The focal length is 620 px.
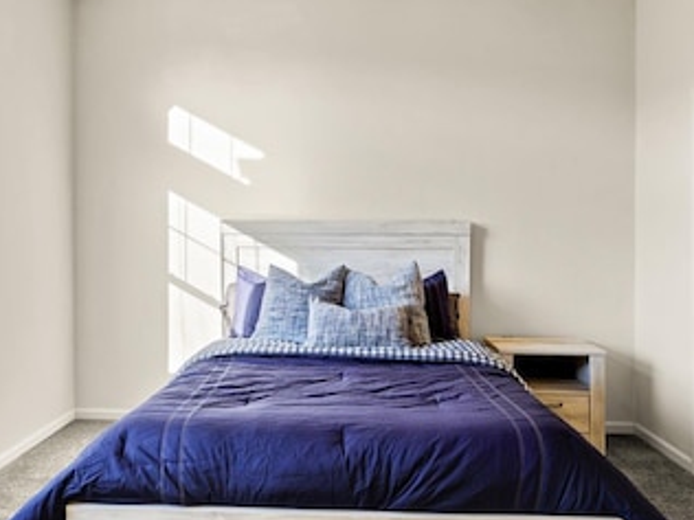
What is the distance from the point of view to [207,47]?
3922mm

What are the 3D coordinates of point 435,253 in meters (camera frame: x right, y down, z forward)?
(0.54, -0.04, 3.87)

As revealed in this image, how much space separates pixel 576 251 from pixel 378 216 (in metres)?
1.24

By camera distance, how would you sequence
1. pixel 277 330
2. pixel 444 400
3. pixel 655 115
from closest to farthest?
pixel 444 400
pixel 277 330
pixel 655 115

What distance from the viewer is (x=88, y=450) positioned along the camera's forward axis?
68.3 inches

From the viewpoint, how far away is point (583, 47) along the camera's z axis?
3897 millimetres

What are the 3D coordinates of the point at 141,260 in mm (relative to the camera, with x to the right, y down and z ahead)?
(-1343, -1, 3967)

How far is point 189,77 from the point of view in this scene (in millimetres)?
3935

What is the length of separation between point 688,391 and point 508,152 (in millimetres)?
1664

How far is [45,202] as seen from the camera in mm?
3594

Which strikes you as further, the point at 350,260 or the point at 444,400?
the point at 350,260

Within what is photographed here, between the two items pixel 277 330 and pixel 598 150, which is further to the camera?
pixel 598 150

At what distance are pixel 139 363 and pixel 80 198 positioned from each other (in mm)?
1144

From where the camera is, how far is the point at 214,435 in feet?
5.72

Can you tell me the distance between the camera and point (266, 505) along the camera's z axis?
5.59ft

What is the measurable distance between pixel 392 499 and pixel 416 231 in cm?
232

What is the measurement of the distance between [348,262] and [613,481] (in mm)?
2319

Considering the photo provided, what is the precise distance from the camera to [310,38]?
3905mm

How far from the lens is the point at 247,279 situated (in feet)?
11.8

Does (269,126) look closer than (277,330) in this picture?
No

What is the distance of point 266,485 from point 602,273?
9.60ft

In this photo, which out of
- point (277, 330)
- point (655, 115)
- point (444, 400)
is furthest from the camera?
point (655, 115)

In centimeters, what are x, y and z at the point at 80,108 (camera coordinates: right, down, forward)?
(-175, -99, 397)
